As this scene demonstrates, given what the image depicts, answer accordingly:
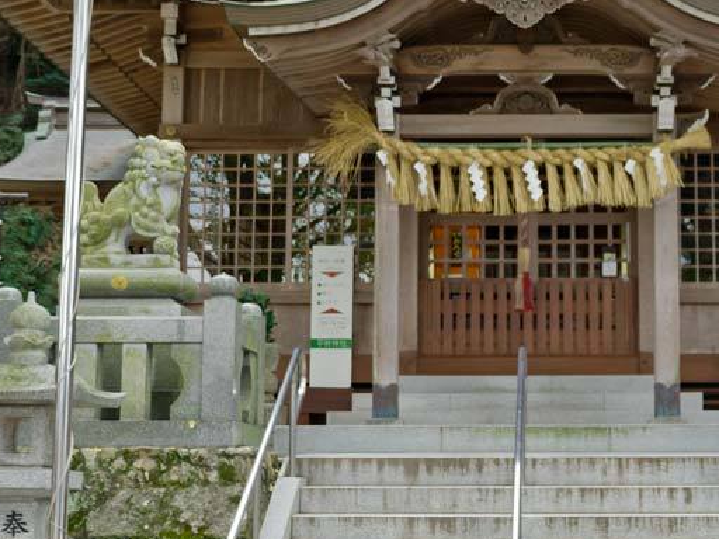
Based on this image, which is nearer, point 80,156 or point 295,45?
point 80,156

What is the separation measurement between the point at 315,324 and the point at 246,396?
3.18 meters

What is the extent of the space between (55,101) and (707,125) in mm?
8968

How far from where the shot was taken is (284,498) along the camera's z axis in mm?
8964

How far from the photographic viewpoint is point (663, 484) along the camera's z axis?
8.98m

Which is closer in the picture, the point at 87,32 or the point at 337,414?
the point at 87,32

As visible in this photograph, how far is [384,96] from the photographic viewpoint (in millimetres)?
11674

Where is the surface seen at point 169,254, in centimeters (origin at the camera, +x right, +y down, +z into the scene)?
(-139, -11, 986)

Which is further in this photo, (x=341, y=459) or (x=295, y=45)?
(x=295, y=45)

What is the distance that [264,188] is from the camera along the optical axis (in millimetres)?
13546

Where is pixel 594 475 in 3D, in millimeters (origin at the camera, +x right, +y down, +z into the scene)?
(1692, 1487, 9153)

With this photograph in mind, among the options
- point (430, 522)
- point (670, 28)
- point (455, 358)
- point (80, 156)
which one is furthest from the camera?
point (455, 358)

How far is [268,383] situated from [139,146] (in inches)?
123

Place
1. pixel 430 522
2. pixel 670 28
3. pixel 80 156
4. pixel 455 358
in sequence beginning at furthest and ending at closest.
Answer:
pixel 455 358 → pixel 670 28 → pixel 430 522 → pixel 80 156

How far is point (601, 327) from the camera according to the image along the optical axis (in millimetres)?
12627

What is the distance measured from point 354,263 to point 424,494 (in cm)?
431

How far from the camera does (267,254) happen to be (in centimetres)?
1345

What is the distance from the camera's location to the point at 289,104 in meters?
13.5

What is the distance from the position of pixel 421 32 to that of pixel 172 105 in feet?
9.91

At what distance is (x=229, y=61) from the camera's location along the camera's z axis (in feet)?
44.8

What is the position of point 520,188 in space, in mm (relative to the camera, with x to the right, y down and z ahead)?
(1471, -740, 11721)

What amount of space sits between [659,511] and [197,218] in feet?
21.0

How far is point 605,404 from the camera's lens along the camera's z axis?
11771 mm
